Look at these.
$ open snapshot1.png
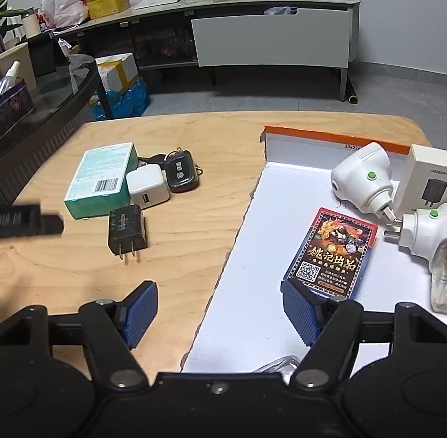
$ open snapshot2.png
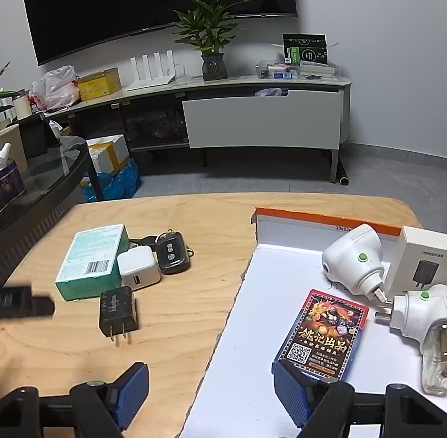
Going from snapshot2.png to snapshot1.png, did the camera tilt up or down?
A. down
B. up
A.
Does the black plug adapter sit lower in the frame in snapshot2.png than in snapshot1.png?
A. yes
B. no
A.
